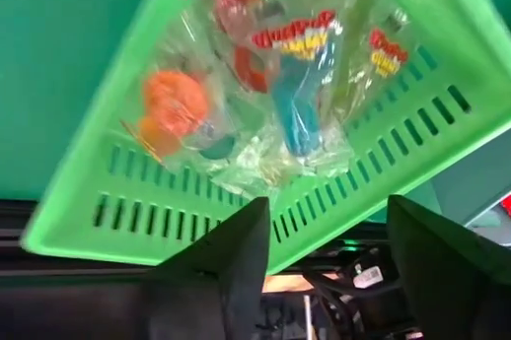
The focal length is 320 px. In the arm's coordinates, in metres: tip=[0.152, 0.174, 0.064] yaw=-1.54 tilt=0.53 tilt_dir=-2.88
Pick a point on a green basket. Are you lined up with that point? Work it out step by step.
Green basket: at (279, 133)
Spot straight below the gripper: (312, 143)
Offset right in the image ≈ -0.013 m
Offset up in the image ≈ 0.002 m
Image right, in the arm's axes = (cos(yaw), sin(yaw)) = (cos(-1.54), sin(-1.54)) = (0.031, -1.000)
Image up, in the arm's axes = (-sin(yaw), cos(yaw)) = (1.000, 0.031)
Move = offset right × image right + offset up × image up = -0.013 × (0.031, -1.000) + 0.002 × (1.000, 0.031) = (0.002, 0.013) m
New position = tip + move = (0.152, 0.174) + (0.002, 0.013) = (0.154, 0.187) m
Distance to move = √(0.002² + 0.013²) = 0.013 m
Lined up (within 0.02 m)? 0.013 < 0.02, so yes
